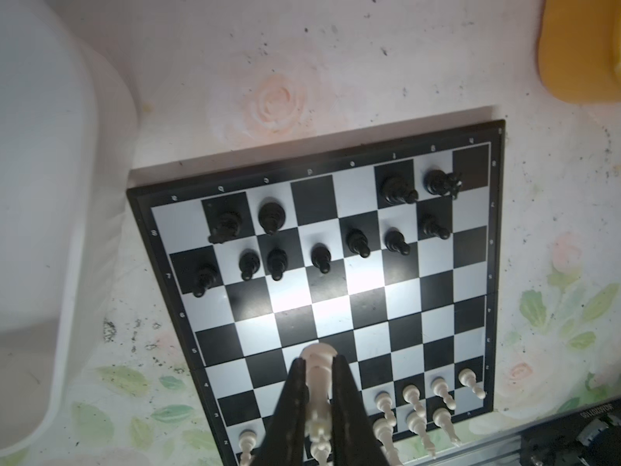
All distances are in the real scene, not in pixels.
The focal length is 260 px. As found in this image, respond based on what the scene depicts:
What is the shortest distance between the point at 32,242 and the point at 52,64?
0.374 ft

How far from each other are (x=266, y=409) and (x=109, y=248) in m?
0.180

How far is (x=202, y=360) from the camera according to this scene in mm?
222

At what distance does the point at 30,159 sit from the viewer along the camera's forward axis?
17.9cm

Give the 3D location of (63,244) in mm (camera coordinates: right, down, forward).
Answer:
(-178, 8, 196)

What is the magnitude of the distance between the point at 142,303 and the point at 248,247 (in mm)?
102

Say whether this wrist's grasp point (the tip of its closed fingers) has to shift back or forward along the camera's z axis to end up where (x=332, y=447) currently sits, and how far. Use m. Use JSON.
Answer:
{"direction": "back", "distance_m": 0.019}

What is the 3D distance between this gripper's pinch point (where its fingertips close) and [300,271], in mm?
116

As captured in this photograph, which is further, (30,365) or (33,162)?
(30,365)

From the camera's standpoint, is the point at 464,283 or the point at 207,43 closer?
the point at 207,43

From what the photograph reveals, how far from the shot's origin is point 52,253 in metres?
0.197

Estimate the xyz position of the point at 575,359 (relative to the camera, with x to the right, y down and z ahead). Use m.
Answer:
(0.311, 0.138, 0.299)

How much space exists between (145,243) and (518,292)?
34.1cm

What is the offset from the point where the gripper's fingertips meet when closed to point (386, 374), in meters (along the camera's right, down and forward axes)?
(0.070, 0.077, 0.154)

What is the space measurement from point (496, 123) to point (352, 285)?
0.163m

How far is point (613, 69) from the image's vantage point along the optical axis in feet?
0.480

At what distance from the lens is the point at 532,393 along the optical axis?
0.306 metres

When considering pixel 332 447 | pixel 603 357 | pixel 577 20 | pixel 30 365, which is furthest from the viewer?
pixel 603 357

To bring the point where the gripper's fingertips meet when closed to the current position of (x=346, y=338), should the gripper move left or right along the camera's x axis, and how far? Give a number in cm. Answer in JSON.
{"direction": "right", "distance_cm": 2.9}

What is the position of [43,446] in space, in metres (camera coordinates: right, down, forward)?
(-0.236, 0.177, 0.247)

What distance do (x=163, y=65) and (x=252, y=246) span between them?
128 millimetres

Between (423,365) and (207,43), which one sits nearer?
(207,43)

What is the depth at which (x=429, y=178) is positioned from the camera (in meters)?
0.197

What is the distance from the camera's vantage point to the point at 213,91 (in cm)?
18.2

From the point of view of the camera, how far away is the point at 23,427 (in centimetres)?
17.0

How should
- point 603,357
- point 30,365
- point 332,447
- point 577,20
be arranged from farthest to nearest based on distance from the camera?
1. point 603,357
2. point 30,365
3. point 577,20
4. point 332,447

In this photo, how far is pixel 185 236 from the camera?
19.2 centimetres
